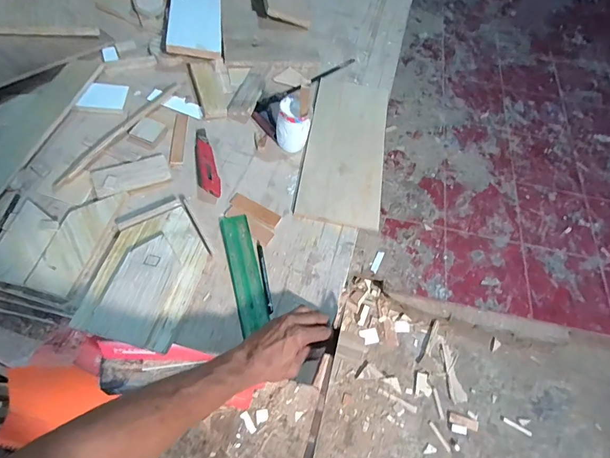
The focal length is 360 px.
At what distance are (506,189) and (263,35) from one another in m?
1.204

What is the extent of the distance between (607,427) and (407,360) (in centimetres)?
69.6

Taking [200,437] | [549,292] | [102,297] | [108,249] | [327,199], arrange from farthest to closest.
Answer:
1. [549,292]
2. [200,437]
3. [327,199]
4. [108,249]
5. [102,297]

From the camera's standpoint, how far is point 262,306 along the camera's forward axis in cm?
58.3

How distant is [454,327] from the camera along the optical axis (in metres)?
1.282

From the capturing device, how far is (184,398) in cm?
37.8

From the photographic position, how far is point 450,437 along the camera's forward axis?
45.34 inches

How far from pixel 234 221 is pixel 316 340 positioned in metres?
0.254

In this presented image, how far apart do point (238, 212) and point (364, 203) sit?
0.233m

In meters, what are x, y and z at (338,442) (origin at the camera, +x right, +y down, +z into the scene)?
(0.105, 0.670, 1.133)

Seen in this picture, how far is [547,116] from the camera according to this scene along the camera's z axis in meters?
1.794

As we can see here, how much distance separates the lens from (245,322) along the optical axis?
567 mm

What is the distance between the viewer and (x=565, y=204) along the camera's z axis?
60.15 inches

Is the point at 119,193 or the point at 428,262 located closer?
the point at 119,193

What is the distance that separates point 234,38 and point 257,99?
0.200 m

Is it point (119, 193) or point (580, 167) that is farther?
point (580, 167)

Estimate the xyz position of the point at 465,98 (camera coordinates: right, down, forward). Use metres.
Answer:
(0.802, -0.650, 1.809)

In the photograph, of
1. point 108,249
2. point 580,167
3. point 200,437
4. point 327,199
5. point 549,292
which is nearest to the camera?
point 108,249

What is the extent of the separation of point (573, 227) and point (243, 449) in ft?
4.931

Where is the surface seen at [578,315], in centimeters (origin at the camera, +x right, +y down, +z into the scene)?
(97.0, 30.7, 127.8)

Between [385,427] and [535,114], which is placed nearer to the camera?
[385,427]

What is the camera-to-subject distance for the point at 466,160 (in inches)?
62.49

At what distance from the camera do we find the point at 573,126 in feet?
5.851
